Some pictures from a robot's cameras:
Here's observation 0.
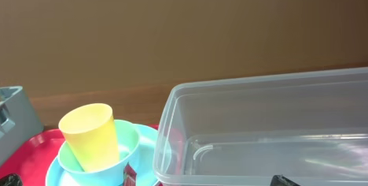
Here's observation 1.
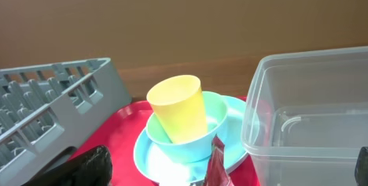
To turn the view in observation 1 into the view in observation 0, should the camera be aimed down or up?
up
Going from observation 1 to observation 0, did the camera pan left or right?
right
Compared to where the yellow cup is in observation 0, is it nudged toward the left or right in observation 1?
right
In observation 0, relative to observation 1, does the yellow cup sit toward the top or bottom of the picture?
bottom
